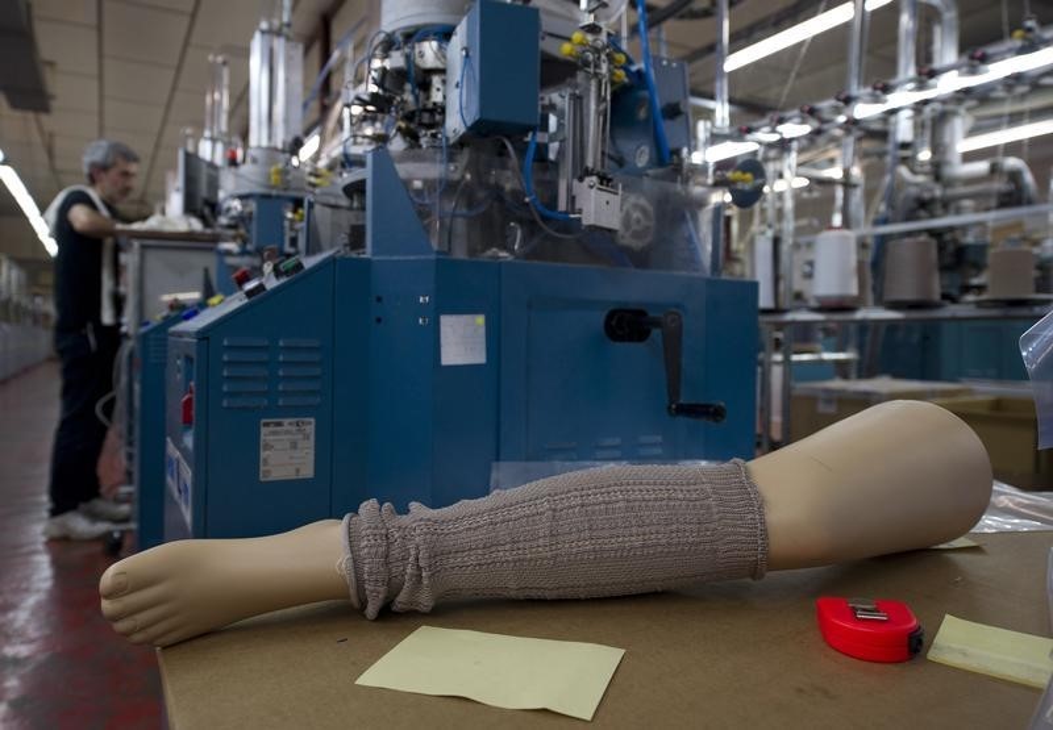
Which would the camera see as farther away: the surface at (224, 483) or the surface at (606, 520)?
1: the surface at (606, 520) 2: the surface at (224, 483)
2
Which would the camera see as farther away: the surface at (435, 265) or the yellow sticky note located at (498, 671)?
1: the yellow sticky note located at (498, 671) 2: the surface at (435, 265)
2
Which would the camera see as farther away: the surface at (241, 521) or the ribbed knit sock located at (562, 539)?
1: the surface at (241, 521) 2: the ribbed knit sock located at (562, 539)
1
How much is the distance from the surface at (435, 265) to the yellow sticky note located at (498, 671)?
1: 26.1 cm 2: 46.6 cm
2
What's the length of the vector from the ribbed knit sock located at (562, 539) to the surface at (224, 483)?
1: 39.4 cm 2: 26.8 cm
1
